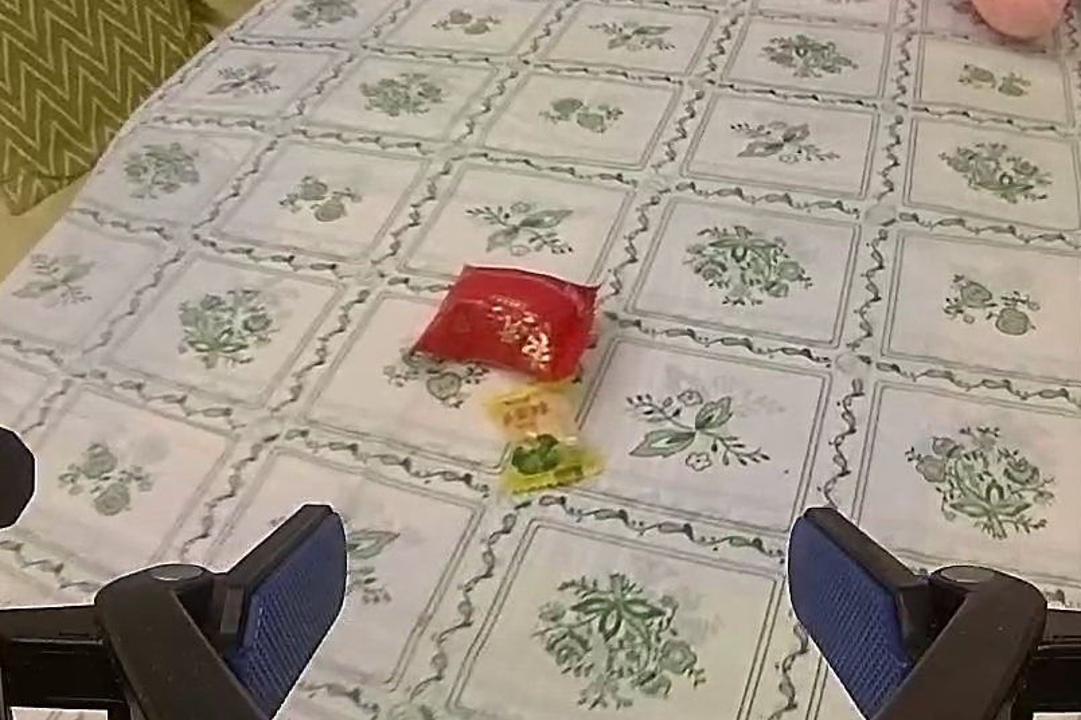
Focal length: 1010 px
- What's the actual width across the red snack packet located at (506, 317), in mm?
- approximately 36 mm
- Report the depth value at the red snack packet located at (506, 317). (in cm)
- approximately 36.0 cm
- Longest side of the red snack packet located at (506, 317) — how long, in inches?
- approximately 2.2 in
